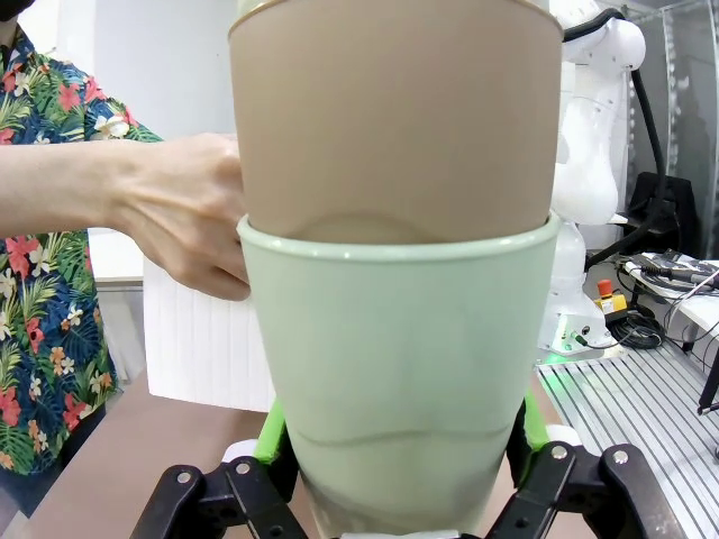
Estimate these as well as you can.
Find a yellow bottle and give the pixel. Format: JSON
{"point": null}
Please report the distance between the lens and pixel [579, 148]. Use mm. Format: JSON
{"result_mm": 637}
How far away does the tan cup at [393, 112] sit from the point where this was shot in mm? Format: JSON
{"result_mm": 62}
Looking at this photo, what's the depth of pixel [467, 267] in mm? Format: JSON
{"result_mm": 70}
